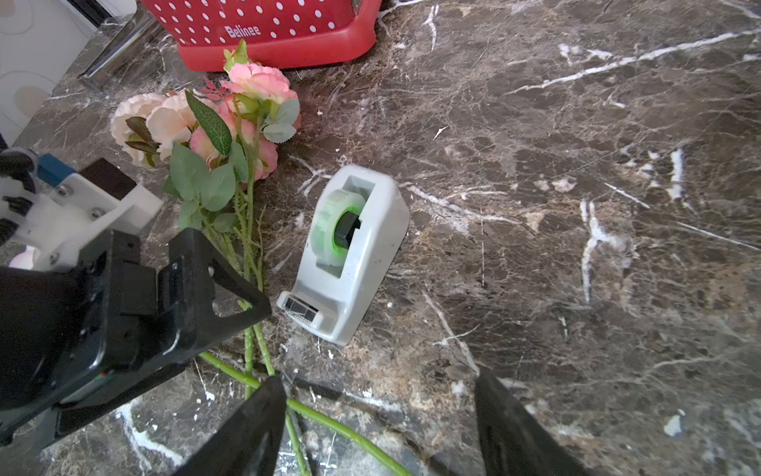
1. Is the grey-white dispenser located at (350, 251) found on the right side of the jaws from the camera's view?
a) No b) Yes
a
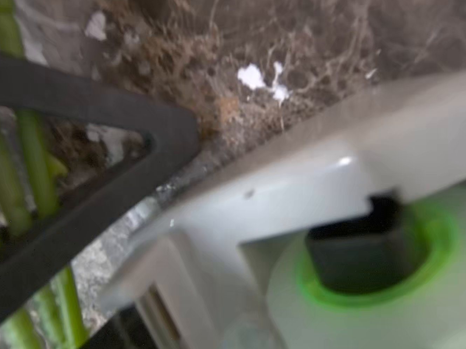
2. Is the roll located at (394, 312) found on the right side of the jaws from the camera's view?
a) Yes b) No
a
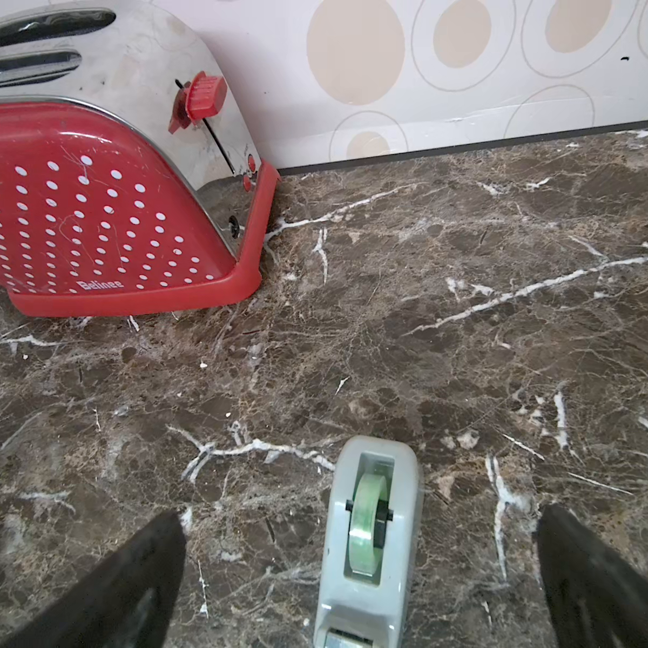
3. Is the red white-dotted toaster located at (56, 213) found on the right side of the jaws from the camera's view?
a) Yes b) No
b
